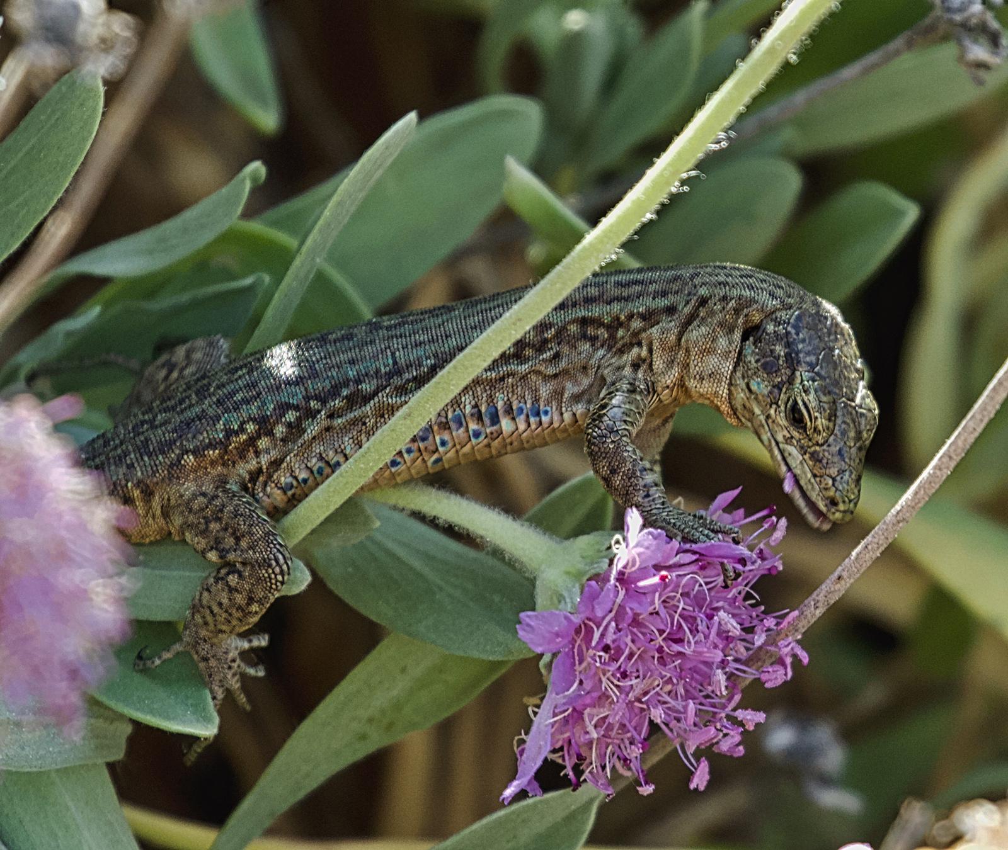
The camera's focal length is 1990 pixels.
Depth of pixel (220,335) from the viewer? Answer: 17.3 cm
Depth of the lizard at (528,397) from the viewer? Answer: 17.2 cm
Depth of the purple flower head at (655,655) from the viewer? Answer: 14.3 cm
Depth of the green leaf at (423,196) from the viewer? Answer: 18.3 cm
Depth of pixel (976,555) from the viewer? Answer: 19.8 cm
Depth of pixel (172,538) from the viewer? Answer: 16.7 cm
